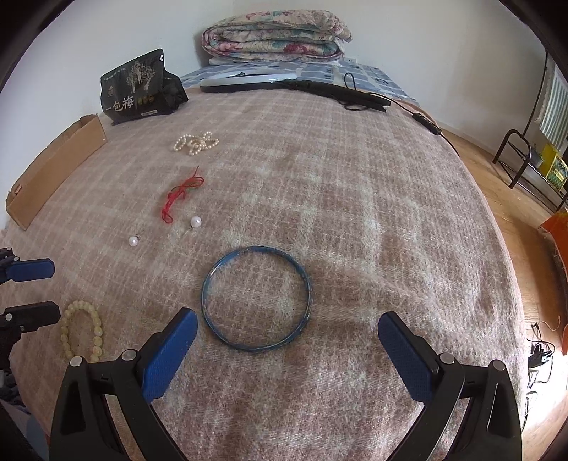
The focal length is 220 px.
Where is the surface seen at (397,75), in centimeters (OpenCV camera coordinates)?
(77.1, -118.2, 100.8)

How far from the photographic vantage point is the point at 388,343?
0.092 m

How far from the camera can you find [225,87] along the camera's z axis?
14.65 inches

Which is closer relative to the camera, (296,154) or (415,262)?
(415,262)

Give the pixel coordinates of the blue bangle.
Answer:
(256, 298)

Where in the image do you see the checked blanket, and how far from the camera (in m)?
(355, 199), 0.179 m

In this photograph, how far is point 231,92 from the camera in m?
0.380

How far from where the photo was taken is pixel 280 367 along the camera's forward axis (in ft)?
0.351

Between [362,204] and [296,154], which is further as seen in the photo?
[296,154]

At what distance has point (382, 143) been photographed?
244 mm

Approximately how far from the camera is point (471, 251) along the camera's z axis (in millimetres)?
150

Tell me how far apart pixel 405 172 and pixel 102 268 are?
0.313 m

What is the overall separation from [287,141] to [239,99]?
0.211 metres

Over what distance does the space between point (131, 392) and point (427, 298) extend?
0.561 ft

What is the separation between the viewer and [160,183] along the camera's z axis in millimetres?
193

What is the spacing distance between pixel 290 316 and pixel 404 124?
1.224 feet

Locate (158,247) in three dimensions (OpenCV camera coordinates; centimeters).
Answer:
(-9.9, 0.1, 15.0)

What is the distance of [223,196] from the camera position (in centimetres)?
17.9

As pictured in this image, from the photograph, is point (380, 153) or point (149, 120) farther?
point (149, 120)
